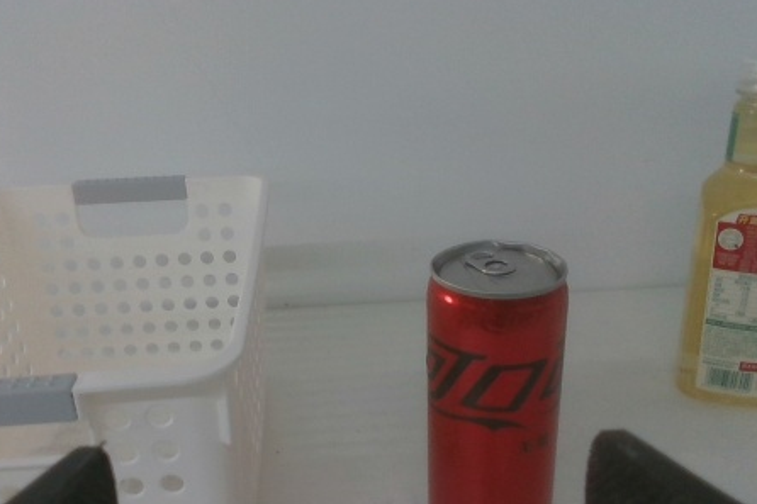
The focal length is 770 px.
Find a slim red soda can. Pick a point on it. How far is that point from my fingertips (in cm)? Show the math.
Where the fingertips would meet: pixel (360, 485), depth: about 11.9 cm
Slim red soda can: pixel (499, 291), depth: about 28.1 cm
Forward = object depth - fingertip depth = 28.1 - 11.9 = 16.2 cm
Right of the fingertips: about 5.6 cm
Down from the fingertips: about -3.2 cm
Total distance = sqrt(forward^2 + right^2 + down^2) = sqrt(16.2^2 + 5.6^2 + (-3.2)^2) = 17.4 cm
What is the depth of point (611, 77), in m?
0.568
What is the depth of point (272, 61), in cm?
55.1
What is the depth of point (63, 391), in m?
0.244
